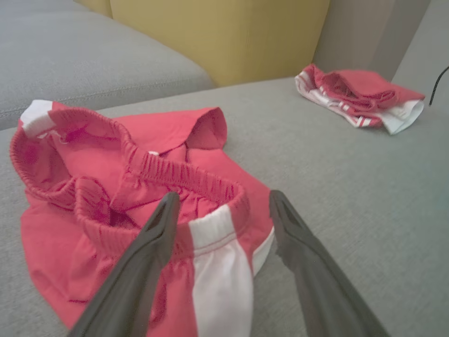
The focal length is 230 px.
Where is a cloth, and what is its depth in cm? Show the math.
Position in the image: (354, 92)
Edge pixels: (302, 70), (413, 122)
Size in pixels = √((413 − 302)² + (122 − 70)²) = 123 px
Physical size ≈ 19.1 cm
Distance from the camera = focal length × physical size / size in pixels = 230 × 19.1 / 123 = 35.7 cm
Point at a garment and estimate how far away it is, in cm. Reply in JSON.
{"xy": [98, 165], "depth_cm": 16.2}
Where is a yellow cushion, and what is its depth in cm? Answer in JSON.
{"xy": [248, 39], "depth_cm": 55.0}
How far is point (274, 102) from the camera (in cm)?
35.4
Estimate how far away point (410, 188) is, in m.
0.235
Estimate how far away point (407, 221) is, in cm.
20.2
